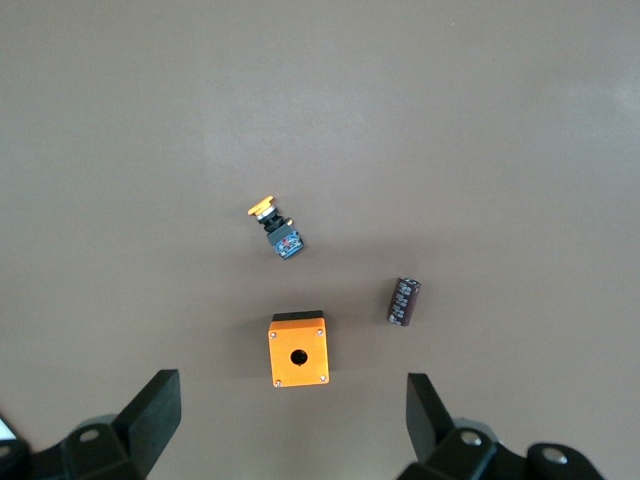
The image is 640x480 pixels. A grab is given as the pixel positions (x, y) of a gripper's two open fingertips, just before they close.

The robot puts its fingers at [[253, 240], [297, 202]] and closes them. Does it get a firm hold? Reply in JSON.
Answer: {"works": true}

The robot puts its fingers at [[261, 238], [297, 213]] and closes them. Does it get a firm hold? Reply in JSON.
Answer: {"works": true}

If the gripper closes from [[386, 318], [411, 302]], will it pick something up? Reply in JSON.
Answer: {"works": false, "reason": "finger_hits_object"}

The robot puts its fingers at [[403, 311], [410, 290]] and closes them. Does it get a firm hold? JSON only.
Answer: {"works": false, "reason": "too_narrow"}

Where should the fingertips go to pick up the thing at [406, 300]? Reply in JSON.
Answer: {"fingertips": [[385, 295], [418, 303]]}

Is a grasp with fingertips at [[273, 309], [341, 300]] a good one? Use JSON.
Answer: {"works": false, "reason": "misses"}

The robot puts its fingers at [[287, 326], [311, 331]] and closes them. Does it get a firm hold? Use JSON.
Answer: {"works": false, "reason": "too_narrow"}

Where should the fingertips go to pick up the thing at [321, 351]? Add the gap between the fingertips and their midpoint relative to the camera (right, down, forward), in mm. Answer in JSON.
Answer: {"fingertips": [[266, 349], [333, 344]], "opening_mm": 90, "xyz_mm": [-31, 141, 517]}

